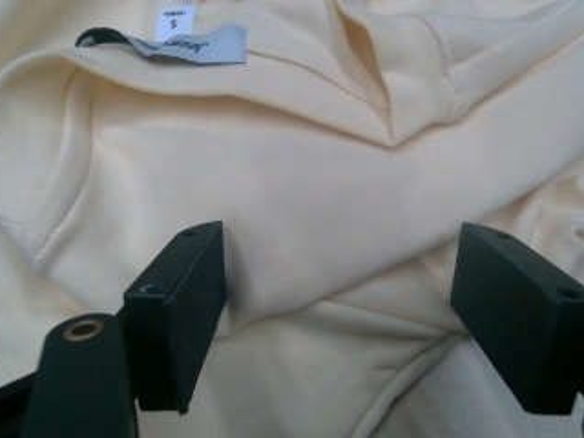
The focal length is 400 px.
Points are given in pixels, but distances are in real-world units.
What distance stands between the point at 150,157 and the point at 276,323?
0.05 m

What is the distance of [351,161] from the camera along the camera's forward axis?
0.10 meters

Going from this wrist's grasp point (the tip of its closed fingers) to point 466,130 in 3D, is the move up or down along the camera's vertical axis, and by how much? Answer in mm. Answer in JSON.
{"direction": "up", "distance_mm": 30}

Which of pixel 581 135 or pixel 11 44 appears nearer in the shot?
pixel 581 135

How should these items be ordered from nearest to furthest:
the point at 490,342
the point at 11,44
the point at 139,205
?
the point at 490,342, the point at 139,205, the point at 11,44

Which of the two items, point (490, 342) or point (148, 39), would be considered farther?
point (148, 39)

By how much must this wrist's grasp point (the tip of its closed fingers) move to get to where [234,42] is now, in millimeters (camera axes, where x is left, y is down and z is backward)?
(28, -57, -1)

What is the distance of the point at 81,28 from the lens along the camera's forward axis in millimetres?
151

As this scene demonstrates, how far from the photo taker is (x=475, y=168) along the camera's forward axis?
9.8 centimetres

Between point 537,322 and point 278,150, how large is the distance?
6.7 cm

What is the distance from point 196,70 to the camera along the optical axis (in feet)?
0.35

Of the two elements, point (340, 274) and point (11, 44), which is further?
point (11, 44)

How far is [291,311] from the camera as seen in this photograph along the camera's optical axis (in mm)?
88

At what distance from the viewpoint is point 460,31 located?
106 millimetres

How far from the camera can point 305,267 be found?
90 millimetres

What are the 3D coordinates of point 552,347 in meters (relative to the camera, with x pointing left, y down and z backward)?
(-0.041, 0.020, -0.062)

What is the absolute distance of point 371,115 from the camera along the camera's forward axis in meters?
0.10

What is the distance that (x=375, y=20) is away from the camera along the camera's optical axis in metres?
0.11

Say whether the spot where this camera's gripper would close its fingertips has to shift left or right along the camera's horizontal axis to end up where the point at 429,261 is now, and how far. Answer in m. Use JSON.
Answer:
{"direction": "right", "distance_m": 0.021}

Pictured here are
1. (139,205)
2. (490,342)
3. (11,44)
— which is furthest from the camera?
(11,44)

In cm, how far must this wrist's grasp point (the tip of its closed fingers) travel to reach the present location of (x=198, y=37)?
7.0

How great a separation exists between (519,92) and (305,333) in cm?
8.7

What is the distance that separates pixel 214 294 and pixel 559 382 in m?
0.06

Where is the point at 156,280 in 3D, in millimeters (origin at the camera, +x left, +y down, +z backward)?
(23, 10, -67)

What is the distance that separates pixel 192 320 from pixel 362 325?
0.04 metres

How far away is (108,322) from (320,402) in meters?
0.04

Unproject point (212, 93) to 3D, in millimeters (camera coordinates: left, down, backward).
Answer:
(20, -32, -103)
